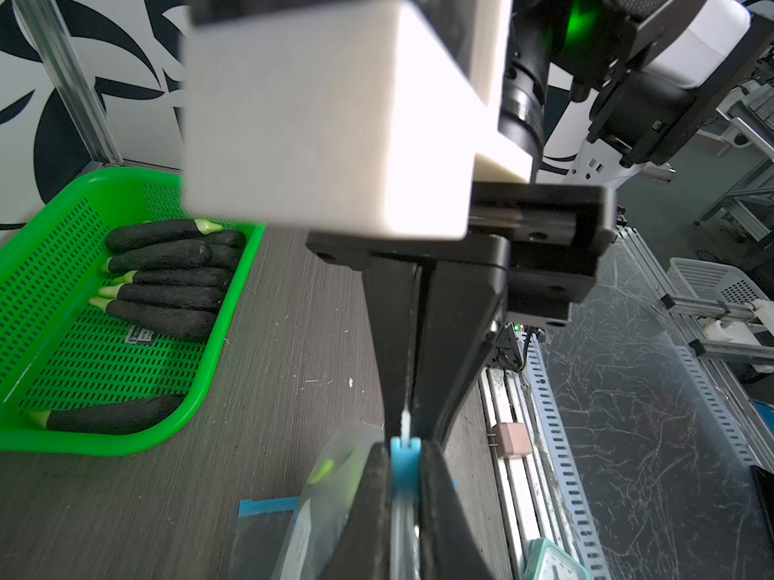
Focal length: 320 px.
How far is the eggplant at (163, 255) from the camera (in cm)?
43.8
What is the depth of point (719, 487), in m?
0.518
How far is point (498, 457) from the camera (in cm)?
46.4
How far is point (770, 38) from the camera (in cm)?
26.9
